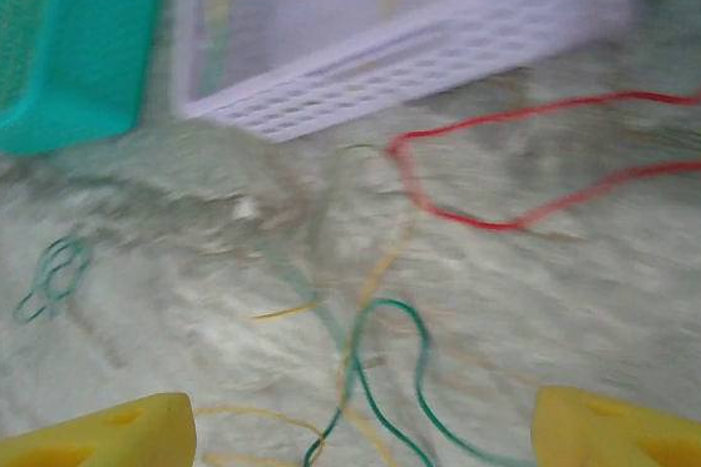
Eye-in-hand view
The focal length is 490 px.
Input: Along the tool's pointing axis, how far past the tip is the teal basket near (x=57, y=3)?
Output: 32.0cm.
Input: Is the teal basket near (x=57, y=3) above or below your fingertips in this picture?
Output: Above.
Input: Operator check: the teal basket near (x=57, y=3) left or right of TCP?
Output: Left.
